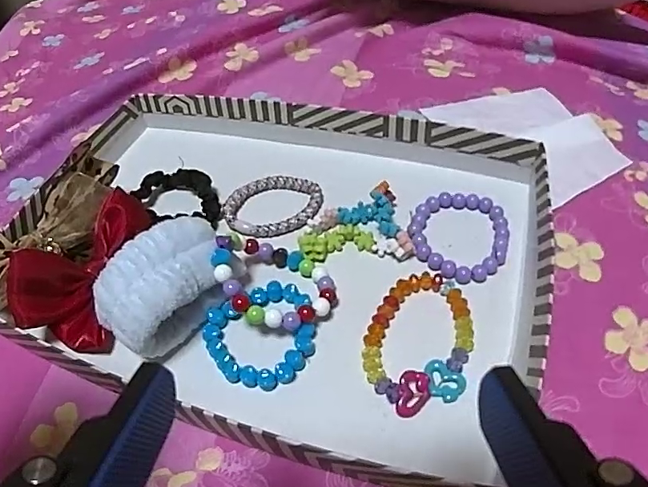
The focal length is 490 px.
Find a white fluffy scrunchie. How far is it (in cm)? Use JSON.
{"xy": [154, 292], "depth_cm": 22.9}
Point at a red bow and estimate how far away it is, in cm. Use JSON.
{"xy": [48, 288], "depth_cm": 25.4}
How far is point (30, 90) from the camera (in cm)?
52.4
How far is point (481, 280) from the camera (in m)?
0.27
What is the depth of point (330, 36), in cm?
50.5
